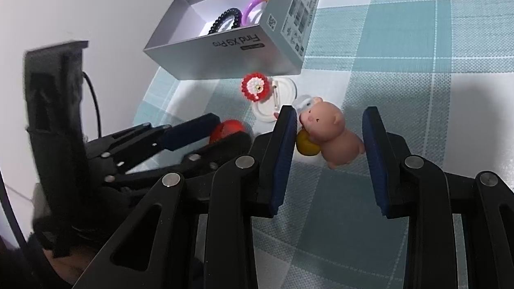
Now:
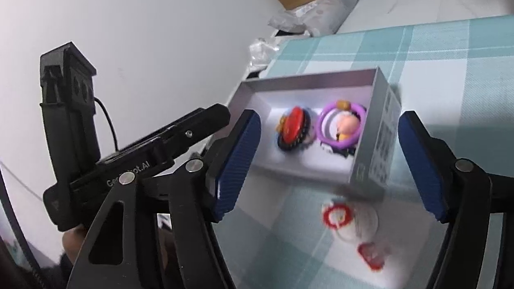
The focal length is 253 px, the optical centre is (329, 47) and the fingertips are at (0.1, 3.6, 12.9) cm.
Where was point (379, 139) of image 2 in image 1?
[292, 7]
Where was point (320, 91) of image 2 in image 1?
out of view
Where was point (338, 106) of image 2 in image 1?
out of view
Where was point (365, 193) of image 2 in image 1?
[281, 59]
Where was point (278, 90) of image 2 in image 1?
out of view
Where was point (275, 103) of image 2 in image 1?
[207, 14]
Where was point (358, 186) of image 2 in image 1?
[273, 48]
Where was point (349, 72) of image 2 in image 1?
out of view
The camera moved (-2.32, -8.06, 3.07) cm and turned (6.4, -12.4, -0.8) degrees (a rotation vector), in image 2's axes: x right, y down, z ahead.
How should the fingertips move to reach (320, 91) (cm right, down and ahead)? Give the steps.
Match in image 1: out of view, so can't triangulate
Estimated depth ~ 25.5 cm
Right of the camera = (x - centre x) * depth / focal length = (320 - 329) * 25.5 / 253 = -0.9 cm
Down from the camera = (y - centre y) * depth / focal length = (91 - 47) * 25.5 / 253 = 4.4 cm
Offset = (right, down, depth) - fingertips = (-0.9, 4.4, 25.5) - (0.1, 3.6, 12.9) = (-1.0, 0.8, 12.6) cm
Between the fingers? no
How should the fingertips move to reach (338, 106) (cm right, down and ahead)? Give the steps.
Match in image 1: out of view, so can't triangulate
Estimated depth ~ 24.4 cm
Right of the camera = (x - centre x) * depth / focal length = (338 - 329) * 24.4 / 253 = 0.9 cm
Down from the camera = (y - centre y) * depth / focal length = (106 - 47) * 24.4 / 253 = 5.7 cm
Offset = (right, down, depth) - fingertips = (0.9, 5.7, 24.4) - (0.1, 3.6, 12.9) = (0.8, 2.1, 11.5) cm
Between the fingers? no
